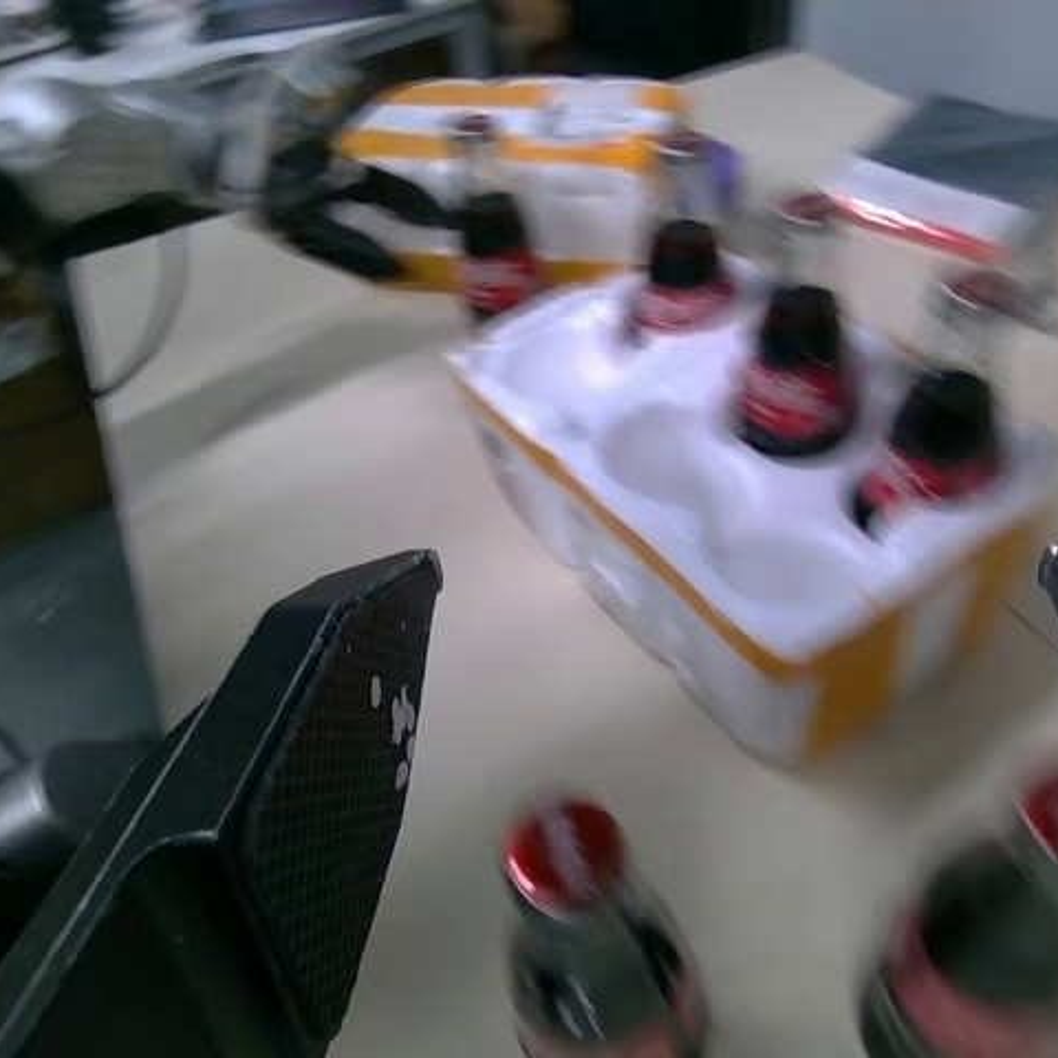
1. In the real world, how wide is the red cap located at (563, 858)?
Best guess: 26 mm.
2. How far is the bottle located at (607, 986) from the red cap located at (563, 858)?
That's roughly 49 mm.
3. What depth would a depth sensor at the camera report for the bottle located at (607, 986)?
Somewhere near 214 mm.
